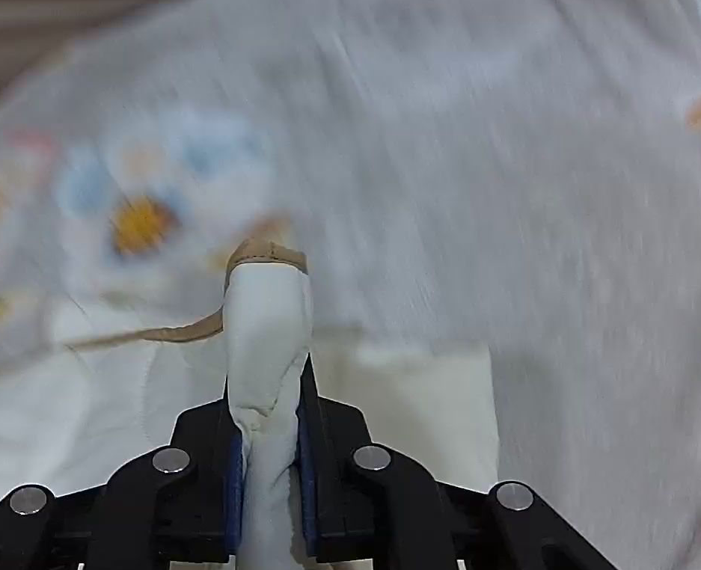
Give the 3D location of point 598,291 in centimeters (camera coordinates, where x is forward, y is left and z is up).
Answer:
(19.3, -11.7, -0.5)

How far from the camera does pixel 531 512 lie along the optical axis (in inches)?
2.64

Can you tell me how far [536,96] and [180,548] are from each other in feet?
0.933

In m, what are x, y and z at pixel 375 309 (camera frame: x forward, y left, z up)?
(0.217, -0.012, -0.011)

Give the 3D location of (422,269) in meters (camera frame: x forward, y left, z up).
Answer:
(0.220, -0.035, 0.007)

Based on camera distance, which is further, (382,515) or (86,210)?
(86,210)

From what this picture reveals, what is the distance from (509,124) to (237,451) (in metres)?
0.234

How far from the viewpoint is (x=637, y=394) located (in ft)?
0.545

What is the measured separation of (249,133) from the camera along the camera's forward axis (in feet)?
0.937

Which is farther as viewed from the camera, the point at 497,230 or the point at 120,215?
the point at 120,215

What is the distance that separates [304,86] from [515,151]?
14.6cm

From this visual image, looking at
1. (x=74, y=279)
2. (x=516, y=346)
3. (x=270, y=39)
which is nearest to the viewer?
(x=516, y=346)

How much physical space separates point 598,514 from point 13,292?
1.282 ft

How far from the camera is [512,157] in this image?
0.778 feet

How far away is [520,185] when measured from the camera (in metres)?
0.228

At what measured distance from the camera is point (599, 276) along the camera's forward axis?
0.645 feet

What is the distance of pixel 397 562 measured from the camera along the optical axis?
0.058 m

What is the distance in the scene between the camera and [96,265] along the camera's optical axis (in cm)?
27.5

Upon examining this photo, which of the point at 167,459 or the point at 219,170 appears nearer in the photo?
the point at 167,459

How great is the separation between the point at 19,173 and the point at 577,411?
42.9 cm

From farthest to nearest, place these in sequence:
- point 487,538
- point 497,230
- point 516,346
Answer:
point 497,230 > point 516,346 > point 487,538

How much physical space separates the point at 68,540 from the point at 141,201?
26.5cm

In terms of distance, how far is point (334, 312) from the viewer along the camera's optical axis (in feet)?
0.724
